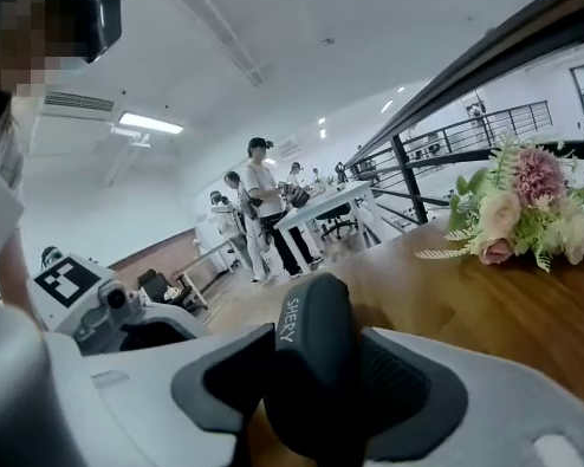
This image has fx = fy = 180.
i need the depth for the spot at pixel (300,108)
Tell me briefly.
The distance between the lens and the spot at pixel (300,108) is 317 centimetres.
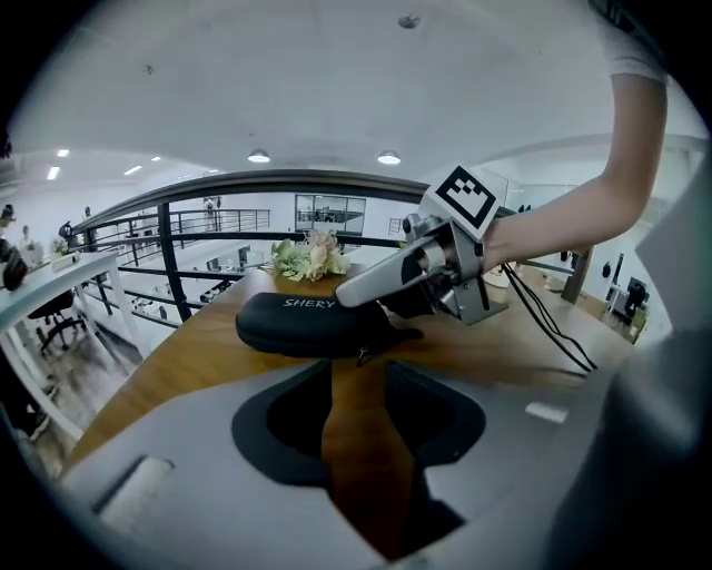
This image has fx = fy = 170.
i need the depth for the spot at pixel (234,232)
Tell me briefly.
The distance between the lens and the spot at pixel (234,232) is 55 centimetres.
